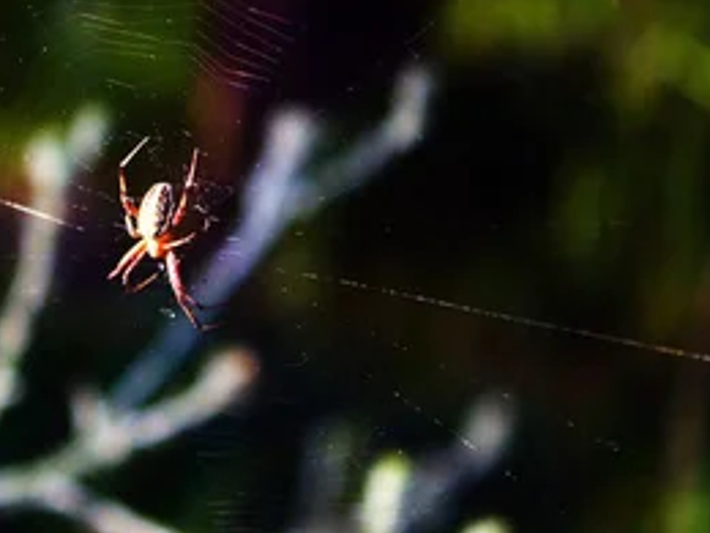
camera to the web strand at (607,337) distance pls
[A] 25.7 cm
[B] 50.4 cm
[B]
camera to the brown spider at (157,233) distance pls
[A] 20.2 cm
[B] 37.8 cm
[B]
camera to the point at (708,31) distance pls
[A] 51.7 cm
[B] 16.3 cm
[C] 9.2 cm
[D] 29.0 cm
[A]
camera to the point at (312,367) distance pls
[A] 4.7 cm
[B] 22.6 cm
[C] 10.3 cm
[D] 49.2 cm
[D]
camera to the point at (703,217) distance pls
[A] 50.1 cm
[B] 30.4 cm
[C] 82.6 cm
[A]
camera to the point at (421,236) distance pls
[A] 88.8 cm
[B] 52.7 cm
[B]
